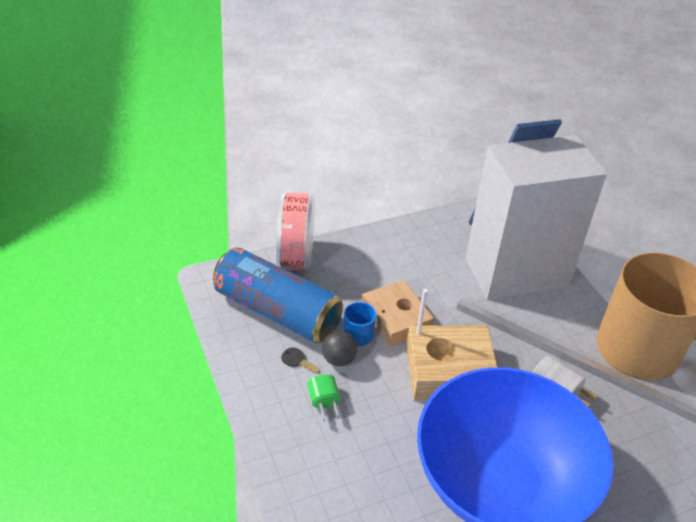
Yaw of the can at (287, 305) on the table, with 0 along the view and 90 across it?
Roughly 60°.
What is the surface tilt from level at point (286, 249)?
Roughly 76°.
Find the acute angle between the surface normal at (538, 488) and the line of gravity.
Roughly 4°.
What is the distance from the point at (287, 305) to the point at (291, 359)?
Roughly 5 centimeters.
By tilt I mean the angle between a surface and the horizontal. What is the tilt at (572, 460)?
Roughly 47°.
